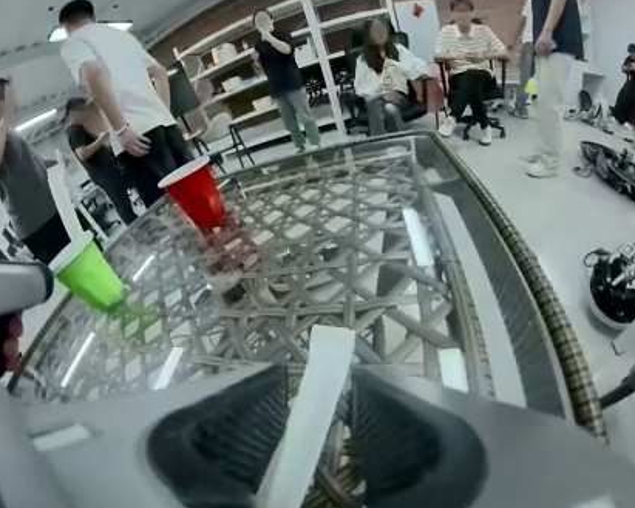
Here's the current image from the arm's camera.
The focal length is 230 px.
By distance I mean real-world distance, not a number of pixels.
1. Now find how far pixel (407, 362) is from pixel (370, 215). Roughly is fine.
6 inches.
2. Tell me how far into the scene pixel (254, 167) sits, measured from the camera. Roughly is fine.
17 inches.
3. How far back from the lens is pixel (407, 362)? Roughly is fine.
5 inches.
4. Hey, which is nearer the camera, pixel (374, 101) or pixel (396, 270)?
Pixel (396, 270).
